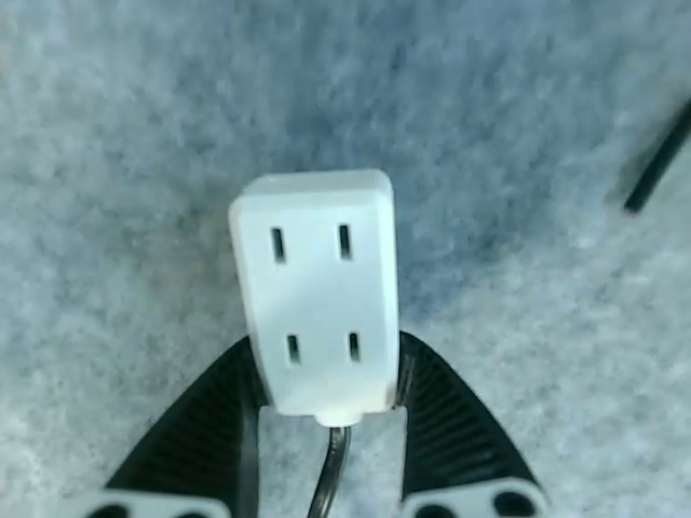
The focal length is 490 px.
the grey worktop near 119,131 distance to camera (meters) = 0.111
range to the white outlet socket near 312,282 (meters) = 0.095
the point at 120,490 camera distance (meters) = 0.077
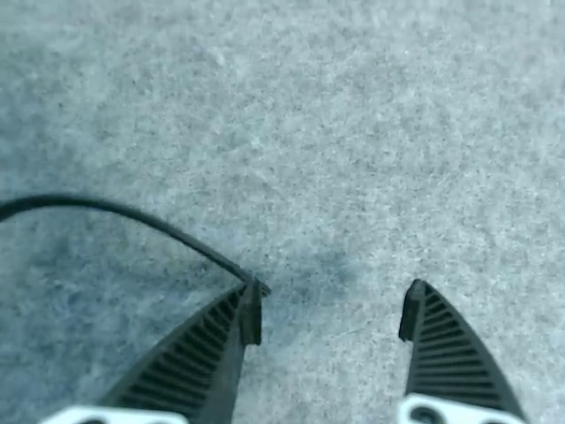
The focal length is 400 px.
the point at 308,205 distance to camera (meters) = 0.151
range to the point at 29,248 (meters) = 0.134
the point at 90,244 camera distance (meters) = 0.137
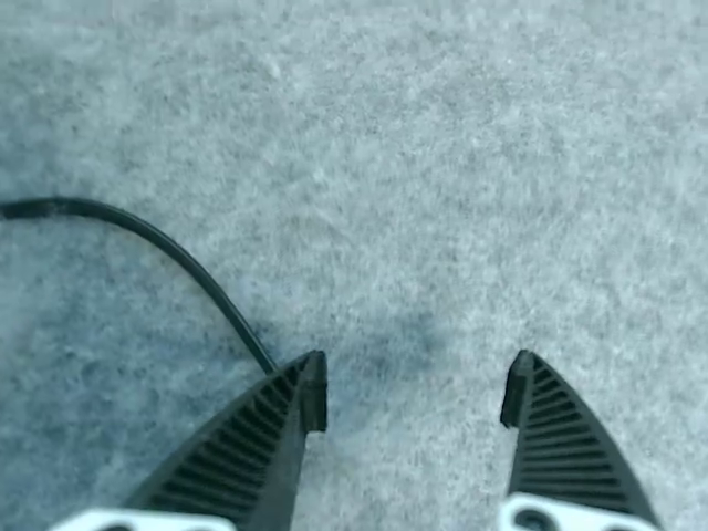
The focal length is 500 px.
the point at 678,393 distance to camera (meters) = 0.152
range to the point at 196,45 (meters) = 0.160
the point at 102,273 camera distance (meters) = 0.138
